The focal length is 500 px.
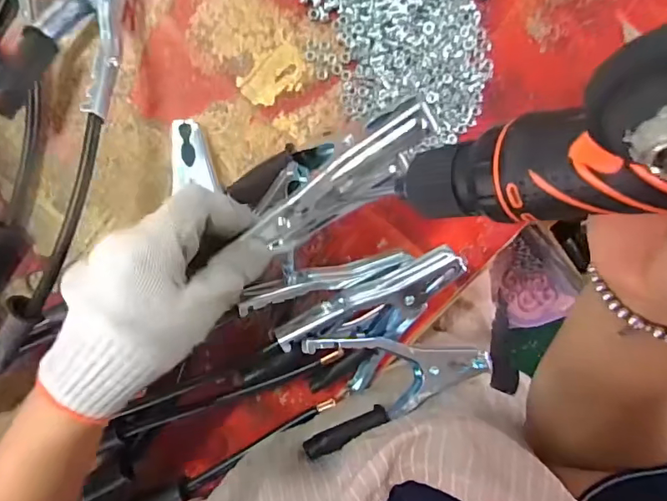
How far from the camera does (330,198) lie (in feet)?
0.954

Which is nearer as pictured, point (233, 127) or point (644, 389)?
point (644, 389)

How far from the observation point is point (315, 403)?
410 mm

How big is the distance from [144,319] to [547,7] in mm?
384

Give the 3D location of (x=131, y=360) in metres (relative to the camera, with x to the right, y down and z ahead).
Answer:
(-0.101, 0.055, 0.236)

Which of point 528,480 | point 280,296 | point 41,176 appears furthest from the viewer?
point 41,176

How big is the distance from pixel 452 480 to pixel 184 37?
1.143ft

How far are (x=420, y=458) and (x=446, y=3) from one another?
0.324 metres

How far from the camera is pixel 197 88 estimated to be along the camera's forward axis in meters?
0.381

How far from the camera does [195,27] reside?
378mm

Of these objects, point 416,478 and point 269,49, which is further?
point 269,49

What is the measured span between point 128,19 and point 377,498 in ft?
1.190

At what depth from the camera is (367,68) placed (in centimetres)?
38.9

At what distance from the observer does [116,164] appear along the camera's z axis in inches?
14.81

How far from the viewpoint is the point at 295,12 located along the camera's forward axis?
0.386m

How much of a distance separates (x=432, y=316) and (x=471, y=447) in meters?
0.185

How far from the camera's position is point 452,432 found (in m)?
0.247

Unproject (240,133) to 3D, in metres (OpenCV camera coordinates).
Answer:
(-0.073, -0.090, 0.388)

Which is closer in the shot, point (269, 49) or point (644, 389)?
point (644, 389)

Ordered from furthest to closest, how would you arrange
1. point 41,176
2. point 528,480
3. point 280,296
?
point 41,176 → point 280,296 → point 528,480

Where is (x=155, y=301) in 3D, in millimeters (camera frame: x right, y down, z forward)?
(-89, 25, 239)

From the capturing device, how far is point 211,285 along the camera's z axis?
0.264 m

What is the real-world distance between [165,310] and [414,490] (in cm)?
15.6
